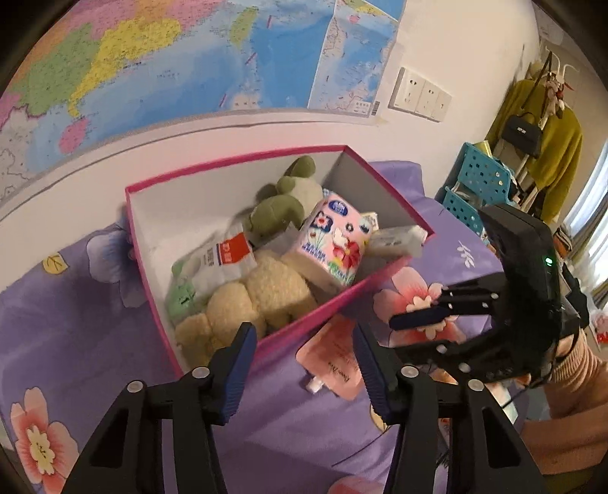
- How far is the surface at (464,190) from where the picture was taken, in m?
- 0.749 metres.
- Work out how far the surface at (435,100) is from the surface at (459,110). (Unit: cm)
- 19.4 centimetres.
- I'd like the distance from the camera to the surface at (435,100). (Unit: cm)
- 36.5 centimetres.
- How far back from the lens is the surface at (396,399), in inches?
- 2.6 inches.
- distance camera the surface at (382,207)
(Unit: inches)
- 11.5 inches.
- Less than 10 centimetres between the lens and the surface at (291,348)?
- Nope.
